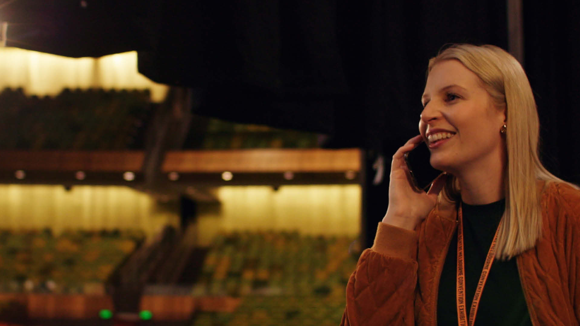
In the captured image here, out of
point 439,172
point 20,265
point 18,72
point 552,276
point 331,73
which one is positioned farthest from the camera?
point 18,72

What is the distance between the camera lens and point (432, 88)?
1.03 meters

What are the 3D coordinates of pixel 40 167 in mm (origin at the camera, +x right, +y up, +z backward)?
(-3536, -60, -8591)

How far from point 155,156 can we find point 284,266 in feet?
8.08

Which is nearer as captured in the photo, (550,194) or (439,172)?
(550,194)

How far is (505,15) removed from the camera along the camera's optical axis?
1522 millimetres

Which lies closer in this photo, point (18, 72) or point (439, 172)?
point (439, 172)

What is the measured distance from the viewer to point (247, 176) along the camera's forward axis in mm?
9070

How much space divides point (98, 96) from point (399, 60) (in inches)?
392

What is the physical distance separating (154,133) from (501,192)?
8516mm

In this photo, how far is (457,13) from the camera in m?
1.52

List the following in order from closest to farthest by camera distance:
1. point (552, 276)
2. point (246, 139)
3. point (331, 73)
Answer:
point (552, 276) < point (331, 73) < point (246, 139)

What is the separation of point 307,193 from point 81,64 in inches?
192

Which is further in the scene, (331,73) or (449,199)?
(331,73)

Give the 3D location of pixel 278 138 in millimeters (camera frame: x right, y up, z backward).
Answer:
(-169, 375, -9346)

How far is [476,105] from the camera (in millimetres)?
982

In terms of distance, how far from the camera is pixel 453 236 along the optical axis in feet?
3.42

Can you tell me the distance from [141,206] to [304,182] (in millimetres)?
3156

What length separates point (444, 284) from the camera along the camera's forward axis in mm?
1004

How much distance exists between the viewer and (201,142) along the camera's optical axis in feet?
31.6

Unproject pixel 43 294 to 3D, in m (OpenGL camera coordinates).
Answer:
(-2.83, -1.51, -6.99)

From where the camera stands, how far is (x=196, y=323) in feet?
19.3

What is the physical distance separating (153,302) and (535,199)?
671cm
